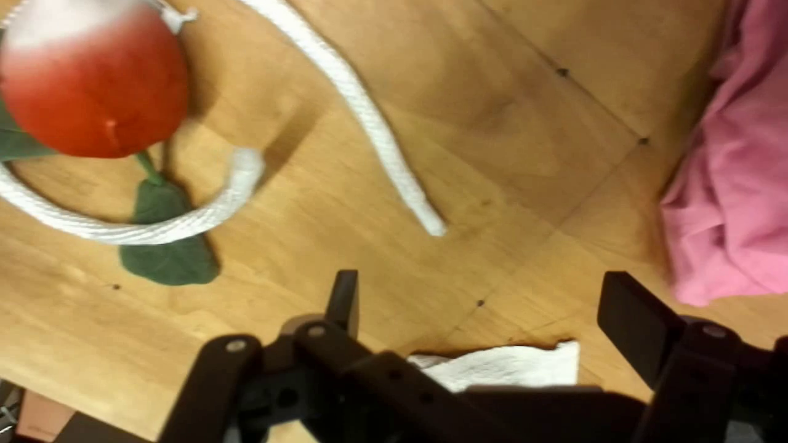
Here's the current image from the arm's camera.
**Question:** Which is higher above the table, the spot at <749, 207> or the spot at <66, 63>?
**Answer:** spot at <66, 63>

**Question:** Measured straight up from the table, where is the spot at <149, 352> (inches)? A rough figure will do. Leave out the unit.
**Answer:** 0

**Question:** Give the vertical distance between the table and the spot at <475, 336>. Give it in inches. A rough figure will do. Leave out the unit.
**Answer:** 0

